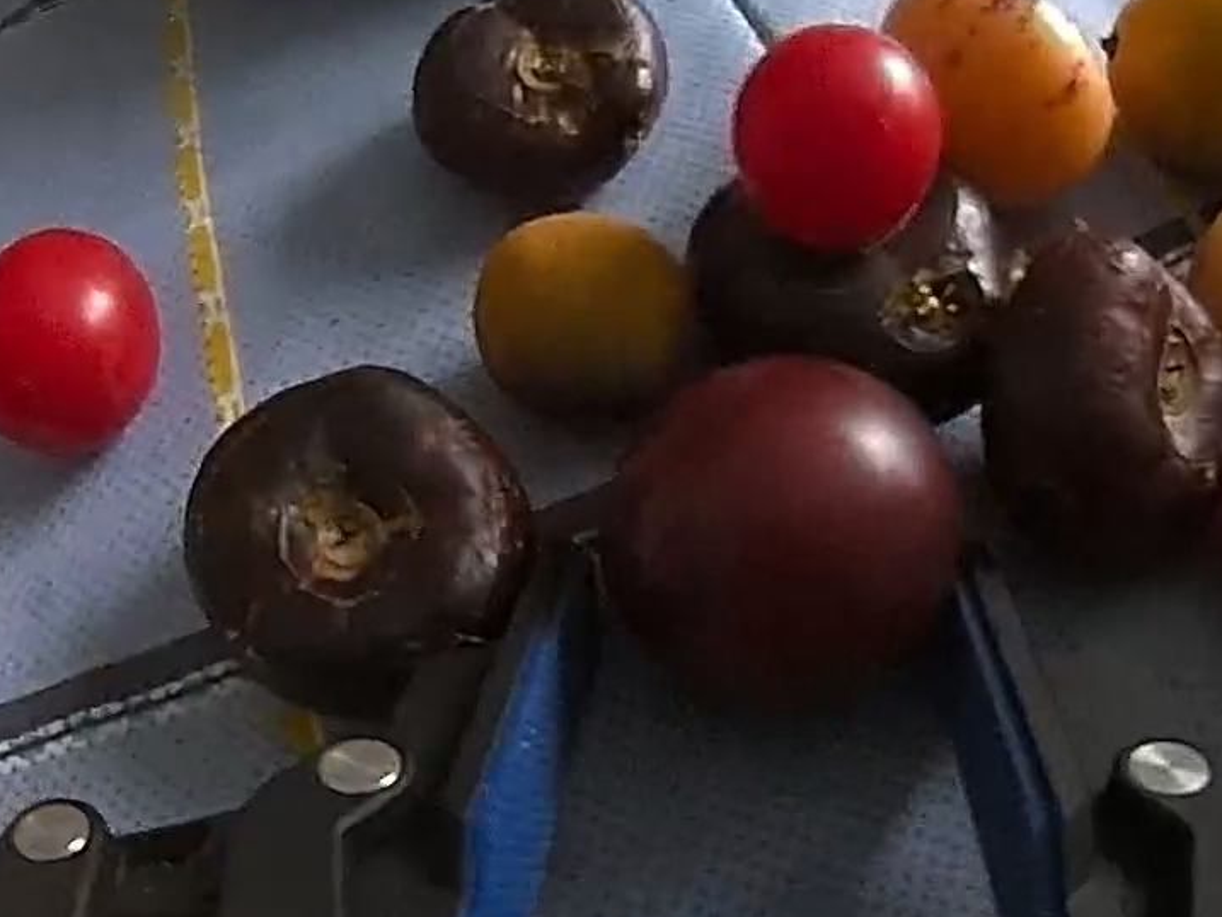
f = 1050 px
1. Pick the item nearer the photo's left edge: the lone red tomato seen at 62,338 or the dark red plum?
The lone red tomato.
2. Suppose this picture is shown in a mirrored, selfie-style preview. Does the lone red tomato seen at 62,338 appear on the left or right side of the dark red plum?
Right.
